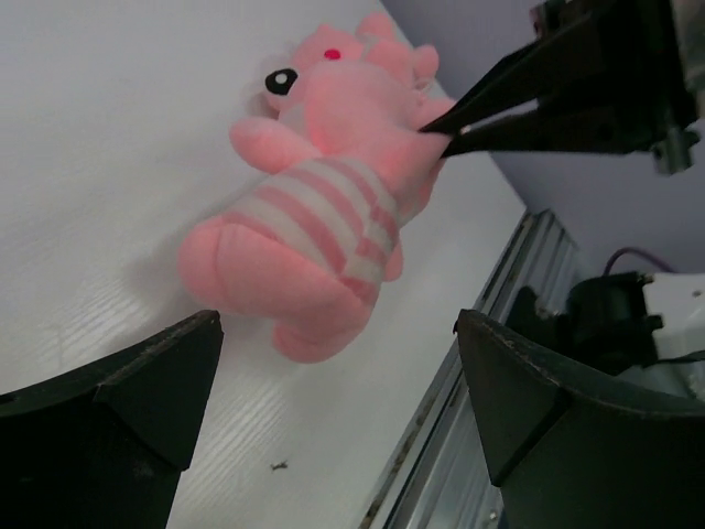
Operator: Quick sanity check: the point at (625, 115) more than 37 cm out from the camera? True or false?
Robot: False
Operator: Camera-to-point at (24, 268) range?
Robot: 23.4 cm
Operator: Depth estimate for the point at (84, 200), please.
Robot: 26.5 cm
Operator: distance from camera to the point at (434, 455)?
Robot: 37.2 cm
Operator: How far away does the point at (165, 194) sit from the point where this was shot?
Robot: 30.0 cm
